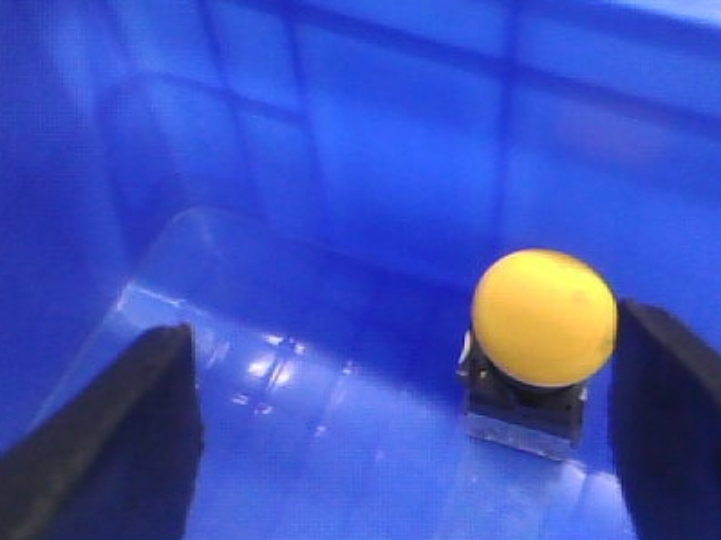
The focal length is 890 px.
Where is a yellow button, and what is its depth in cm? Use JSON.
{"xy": [543, 304], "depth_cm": 23.7}
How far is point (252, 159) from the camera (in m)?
0.311
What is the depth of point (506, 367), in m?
0.233
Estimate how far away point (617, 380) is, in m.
0.113
